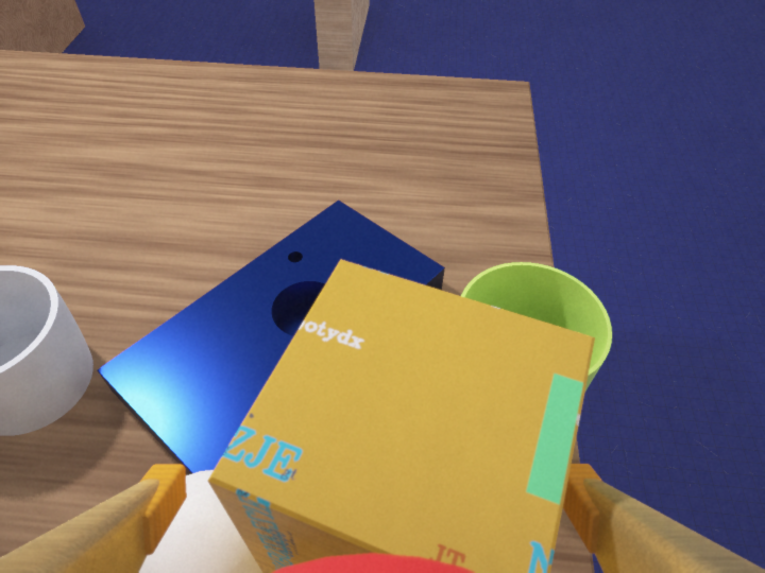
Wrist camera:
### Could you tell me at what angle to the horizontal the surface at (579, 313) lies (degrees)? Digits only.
89

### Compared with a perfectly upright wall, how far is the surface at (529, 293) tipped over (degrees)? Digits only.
1

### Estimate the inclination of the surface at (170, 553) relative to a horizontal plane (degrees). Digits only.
23

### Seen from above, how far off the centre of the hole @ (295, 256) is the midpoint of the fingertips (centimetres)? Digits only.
21.2

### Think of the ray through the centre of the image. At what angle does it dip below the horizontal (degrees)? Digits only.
50

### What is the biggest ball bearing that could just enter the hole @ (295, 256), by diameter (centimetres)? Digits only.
1.0

